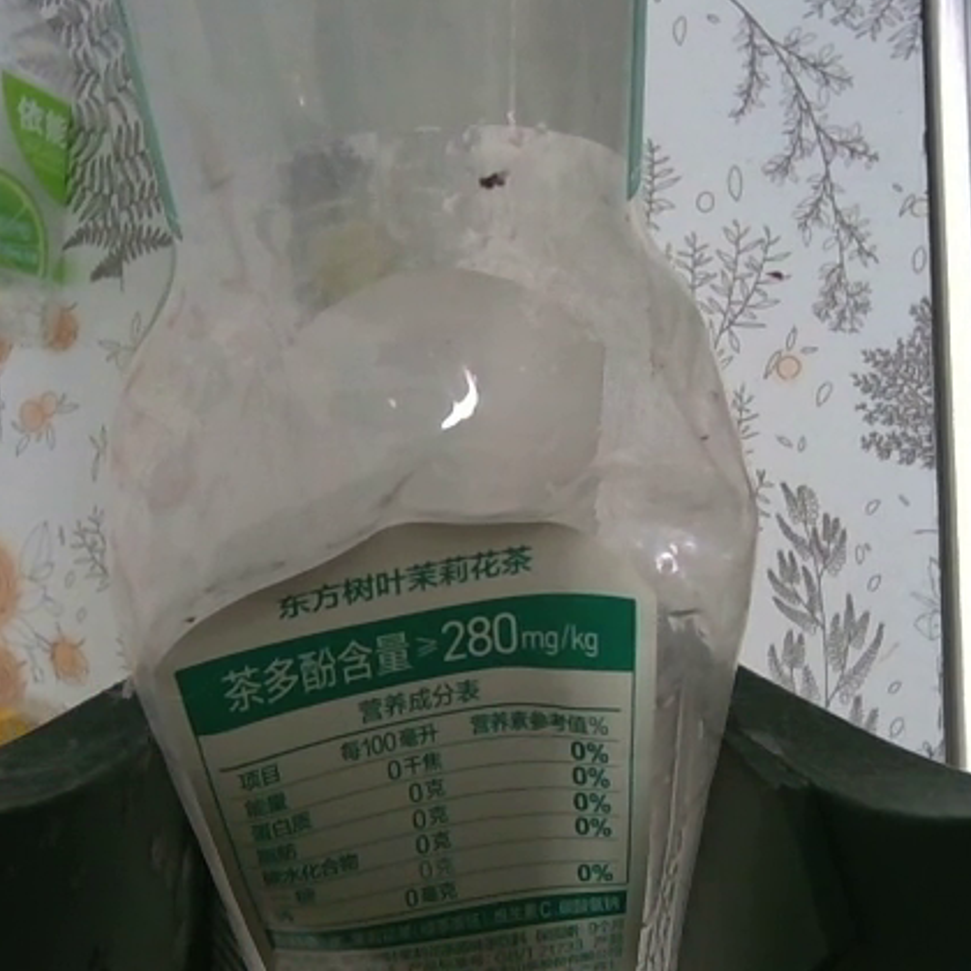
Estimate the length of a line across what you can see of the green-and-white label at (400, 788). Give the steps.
Physical size ≈ 4.1 cm
Opposite edges: (211, 788), (646, 788)
Size in the image = 646 − 211 = 435 px
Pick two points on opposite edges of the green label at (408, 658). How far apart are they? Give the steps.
Physical size ≈ 4.0 cm
Opposite edges: (181, 693), (634, 624)
Size in the image = √((634 − 181)² + (693 − 624)²) = 458 px
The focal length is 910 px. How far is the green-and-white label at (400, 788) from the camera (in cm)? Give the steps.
Distance from the camera = focal length × physical size / size in the image = 910 × 4.1 / 435 = 8.6 cm
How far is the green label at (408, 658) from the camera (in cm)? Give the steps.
Distance from the camera = focal length × physical size / size in the image = 910 × 4.0 / 458 = 7.9 cm
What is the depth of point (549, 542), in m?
0.075
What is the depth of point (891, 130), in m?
0.290
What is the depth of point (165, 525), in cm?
7.5
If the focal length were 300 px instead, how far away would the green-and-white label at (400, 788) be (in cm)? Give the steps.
Distance from the camera = focal length × physical size / size in the image = 300 × 4.1 / 435 = 2.8 cm
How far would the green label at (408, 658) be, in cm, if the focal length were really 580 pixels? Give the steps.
Distance from the camera = focal length × physical size / size in the image = 580 × 4.0 / 458 = 5.1 cm
